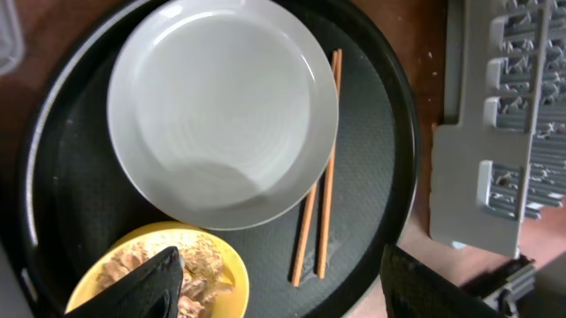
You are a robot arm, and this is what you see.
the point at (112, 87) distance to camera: 7.3 in.
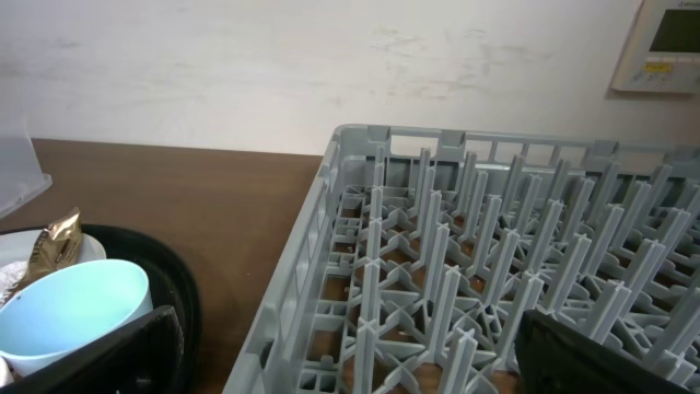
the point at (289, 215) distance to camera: 18.5 in.
